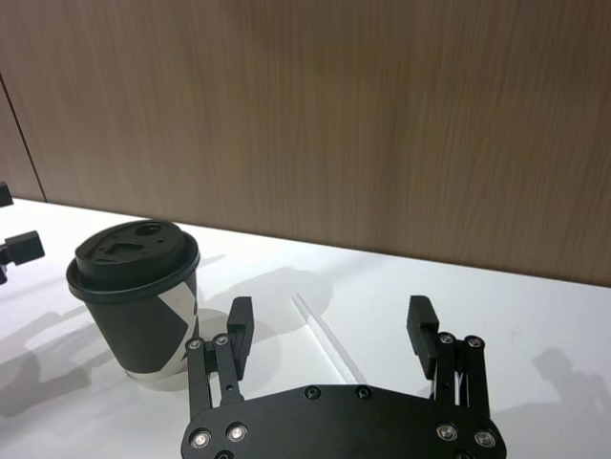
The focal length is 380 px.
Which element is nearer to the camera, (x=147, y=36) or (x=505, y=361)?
(x=505, y=361)

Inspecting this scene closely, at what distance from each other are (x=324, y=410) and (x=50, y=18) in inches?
21.26

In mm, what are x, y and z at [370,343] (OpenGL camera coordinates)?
(57, -97, -318)

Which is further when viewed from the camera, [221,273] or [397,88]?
[221,273]

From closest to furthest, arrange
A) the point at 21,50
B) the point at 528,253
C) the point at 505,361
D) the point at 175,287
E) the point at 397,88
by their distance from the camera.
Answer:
the point at 175,287
the point at 505,361
the point at 397,88
the point at 528,253
the point at 21,50

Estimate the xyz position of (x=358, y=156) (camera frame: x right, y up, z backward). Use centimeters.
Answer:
(5.7, 7.6, -39.1)

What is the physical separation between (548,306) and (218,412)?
35.4 cm

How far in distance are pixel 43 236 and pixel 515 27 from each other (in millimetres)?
573

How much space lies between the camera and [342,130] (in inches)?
15.11

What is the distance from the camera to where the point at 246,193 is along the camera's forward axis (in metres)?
0.462

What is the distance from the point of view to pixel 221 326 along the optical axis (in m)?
0.339

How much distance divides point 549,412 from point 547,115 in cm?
23.6

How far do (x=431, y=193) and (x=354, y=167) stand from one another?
8.3 centimetres

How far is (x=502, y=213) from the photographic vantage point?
0.373 metres

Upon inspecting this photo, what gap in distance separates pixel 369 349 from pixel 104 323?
0.202 meters

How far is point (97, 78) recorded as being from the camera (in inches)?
17.87

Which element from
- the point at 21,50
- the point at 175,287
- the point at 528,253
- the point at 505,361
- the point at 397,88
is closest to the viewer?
the point at 175,287

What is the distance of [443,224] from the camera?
399mm

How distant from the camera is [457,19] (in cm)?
30.7

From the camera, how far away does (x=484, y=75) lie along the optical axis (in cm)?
32.0

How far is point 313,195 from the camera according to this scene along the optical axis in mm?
432

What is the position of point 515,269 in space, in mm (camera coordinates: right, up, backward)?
(226, -42, -399)

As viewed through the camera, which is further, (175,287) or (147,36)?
(147,36)
